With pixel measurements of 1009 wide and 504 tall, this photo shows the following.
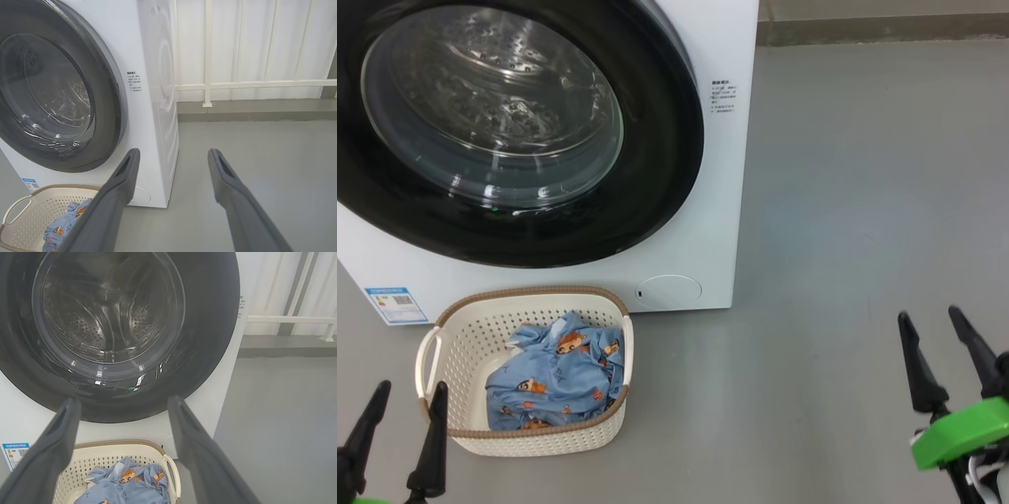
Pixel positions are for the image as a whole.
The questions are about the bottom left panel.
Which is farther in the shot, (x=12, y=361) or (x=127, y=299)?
(x=127, y=299)

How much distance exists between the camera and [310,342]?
5.187 ft

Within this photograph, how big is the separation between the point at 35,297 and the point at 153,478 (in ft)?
1.469

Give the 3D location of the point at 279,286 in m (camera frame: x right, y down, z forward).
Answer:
(0.656, -0.552, 1.417)

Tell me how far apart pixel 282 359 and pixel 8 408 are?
57.16 inches

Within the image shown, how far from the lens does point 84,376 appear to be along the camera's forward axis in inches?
18.17

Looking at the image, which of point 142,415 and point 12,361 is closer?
point 12,361

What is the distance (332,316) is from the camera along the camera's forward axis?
58.31 inches

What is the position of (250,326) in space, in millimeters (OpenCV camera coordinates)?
(539, -350, 1586)

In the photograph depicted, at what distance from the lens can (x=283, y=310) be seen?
1517 millimetres

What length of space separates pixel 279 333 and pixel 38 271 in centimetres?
170.8

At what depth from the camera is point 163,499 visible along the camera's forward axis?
48.2cm

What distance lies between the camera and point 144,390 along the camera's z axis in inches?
19.03

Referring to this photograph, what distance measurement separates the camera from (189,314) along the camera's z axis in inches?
17.20

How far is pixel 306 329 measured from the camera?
1683mm

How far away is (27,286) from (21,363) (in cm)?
14.2

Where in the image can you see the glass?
(107, 298)

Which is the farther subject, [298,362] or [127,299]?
[298,362]
